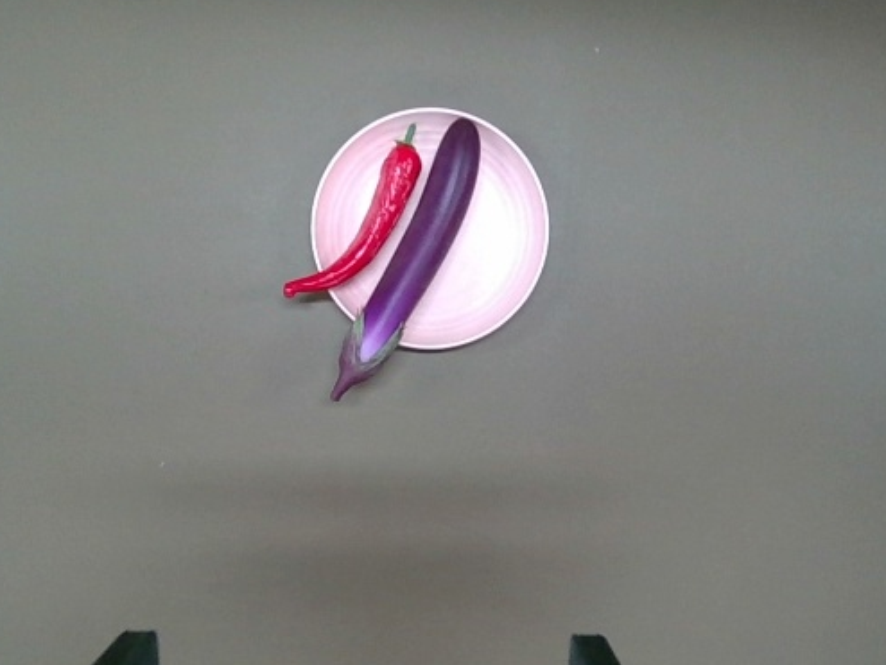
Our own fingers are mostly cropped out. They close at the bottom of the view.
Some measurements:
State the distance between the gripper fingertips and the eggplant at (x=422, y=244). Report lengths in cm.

roughly 43.1cm

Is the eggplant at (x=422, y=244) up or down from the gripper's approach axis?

up

